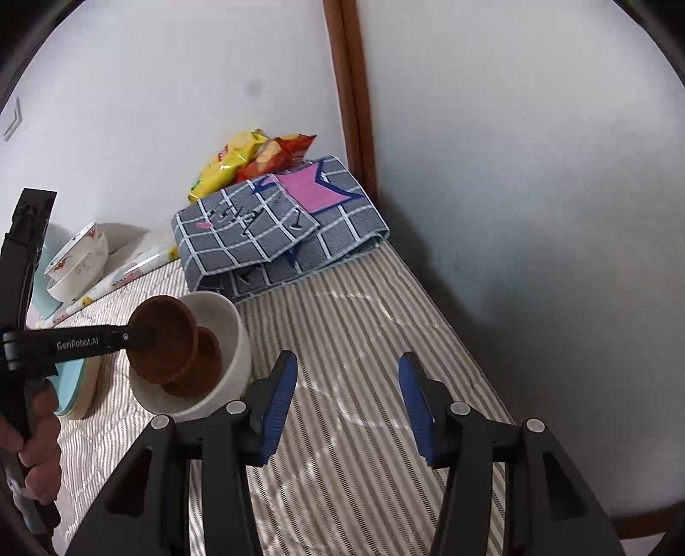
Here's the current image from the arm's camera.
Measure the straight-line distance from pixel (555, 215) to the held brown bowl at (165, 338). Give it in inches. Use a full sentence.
As the crow flies, pixel (555, 215) to the held brown bowl at (165, 338) is 14.2 in.
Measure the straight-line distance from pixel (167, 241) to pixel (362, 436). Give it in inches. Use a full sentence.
As the crow flies, pixel (167, 241) to pixel (362, 436) is 15.6 in.
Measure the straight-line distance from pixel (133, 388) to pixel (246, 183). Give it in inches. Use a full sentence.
As the crow flies, pixel (133, 388) to pixel (246, 183) is 11.6 in.
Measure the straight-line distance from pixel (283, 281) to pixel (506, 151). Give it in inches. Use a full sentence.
As the crow flies, pixel (283, 281) to pixel (506, 151) is 11.3 in.
